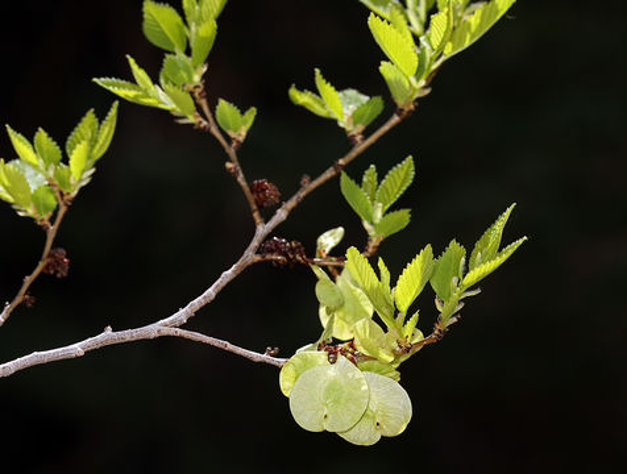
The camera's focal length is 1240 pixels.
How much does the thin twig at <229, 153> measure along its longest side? 1.1 inches
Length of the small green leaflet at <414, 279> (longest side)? 0.4 inches
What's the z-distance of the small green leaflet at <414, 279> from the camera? 7.6 inches
